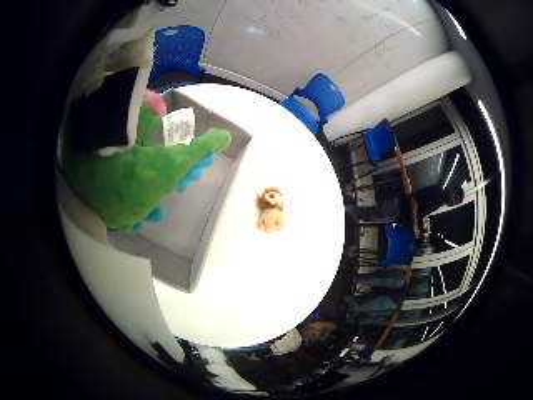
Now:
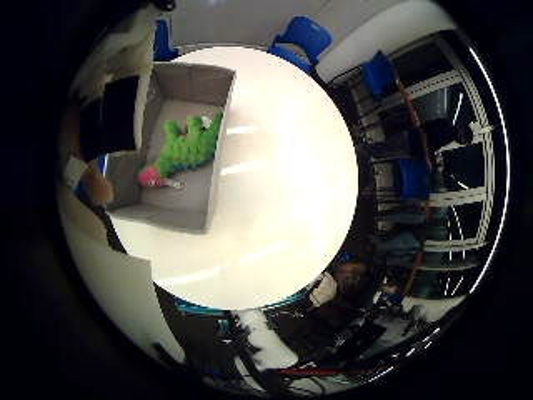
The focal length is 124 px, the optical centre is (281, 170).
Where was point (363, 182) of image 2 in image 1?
[349, 241]
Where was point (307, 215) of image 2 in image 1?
[286, 280]
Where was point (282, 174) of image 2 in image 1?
[270, 238]
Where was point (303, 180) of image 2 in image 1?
[290, 247]
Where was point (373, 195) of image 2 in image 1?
[356, 257]
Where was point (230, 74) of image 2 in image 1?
[246, 136]
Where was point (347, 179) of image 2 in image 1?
[332, 247]
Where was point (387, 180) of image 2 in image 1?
[371, 243]
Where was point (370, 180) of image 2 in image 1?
[355, 241]
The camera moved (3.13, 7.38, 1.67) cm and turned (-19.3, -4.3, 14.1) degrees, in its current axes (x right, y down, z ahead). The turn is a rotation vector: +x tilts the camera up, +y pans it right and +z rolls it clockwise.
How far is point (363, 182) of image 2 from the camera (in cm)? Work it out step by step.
In image 1: (349, 241)
Lens distortion: too large to triangulate
Depth by eye ~ 192.0 cm
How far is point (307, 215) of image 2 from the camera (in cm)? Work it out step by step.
In image 1: (286, 280)
Lens distortion: too large to triangulate
Depth by eye ~ 44.2 cm
